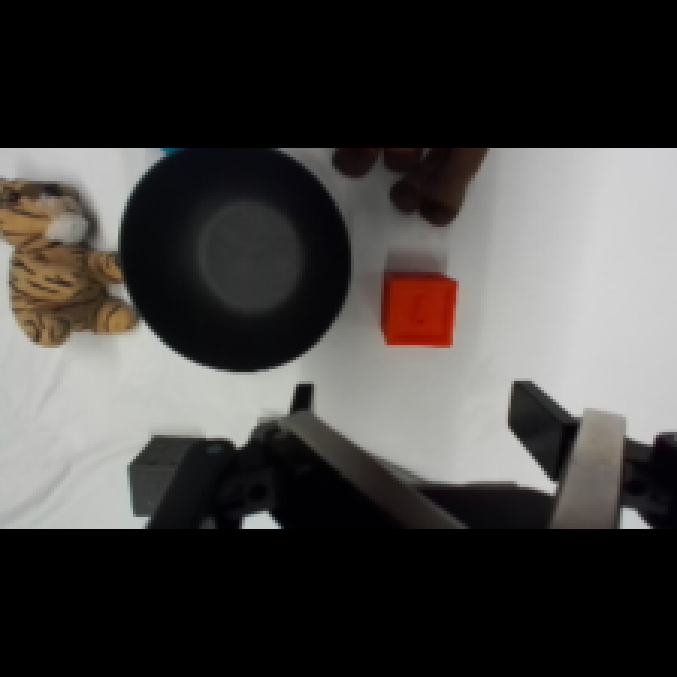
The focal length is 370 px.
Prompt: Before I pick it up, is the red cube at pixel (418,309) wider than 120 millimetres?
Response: Nope.

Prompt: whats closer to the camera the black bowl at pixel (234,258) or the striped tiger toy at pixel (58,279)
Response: The striped tiger toy.

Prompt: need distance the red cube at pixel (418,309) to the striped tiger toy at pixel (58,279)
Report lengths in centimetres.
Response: Approx. 27.8 centimetres.

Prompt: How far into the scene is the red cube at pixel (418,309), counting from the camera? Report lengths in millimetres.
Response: Approx. 301 millimetres.

